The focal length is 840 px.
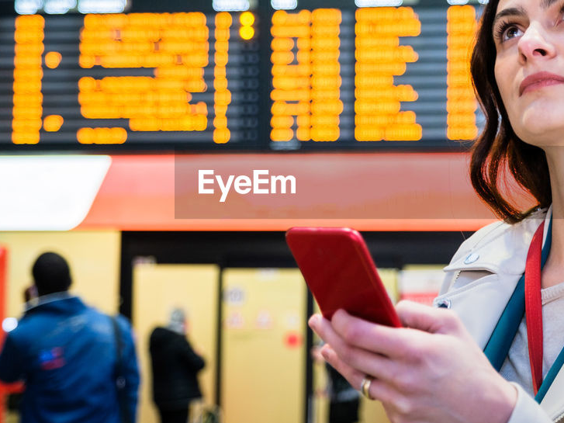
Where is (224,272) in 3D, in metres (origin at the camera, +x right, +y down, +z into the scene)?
(-0.66, 0.71, 9.86)

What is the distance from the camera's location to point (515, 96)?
1.19 meters

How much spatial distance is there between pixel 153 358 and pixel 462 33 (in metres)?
4.64

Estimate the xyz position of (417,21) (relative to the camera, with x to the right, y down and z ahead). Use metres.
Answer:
(0.58, -0.82, 3.58)

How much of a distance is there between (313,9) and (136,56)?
31.8 inches

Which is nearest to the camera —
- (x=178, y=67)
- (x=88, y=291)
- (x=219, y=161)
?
(x=219, y=161)

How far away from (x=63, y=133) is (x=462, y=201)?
259 cm

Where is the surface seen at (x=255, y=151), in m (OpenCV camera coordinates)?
(-0.11, -0.25, 3.56)

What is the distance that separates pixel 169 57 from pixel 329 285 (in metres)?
3.00

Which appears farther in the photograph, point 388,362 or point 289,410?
point 289,410

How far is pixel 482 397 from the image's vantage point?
2.72 feet

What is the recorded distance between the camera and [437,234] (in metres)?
5.29

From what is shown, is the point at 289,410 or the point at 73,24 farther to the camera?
the point at 289,410

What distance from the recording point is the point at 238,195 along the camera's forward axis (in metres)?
1.21

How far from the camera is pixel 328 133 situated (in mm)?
3571

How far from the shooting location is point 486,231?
145 centimetres

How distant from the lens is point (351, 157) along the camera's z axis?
2.42 metres

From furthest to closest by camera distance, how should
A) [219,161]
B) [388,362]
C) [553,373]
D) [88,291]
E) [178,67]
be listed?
[88,291] > [178,67] > [219,161] > [553,373] > [388,362]

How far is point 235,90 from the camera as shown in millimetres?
3647

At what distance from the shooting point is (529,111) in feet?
3.73

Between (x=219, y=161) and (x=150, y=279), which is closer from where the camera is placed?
(x=219, y=161)

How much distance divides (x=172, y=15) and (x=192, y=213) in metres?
2.69

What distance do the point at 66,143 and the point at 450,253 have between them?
2.87 metres
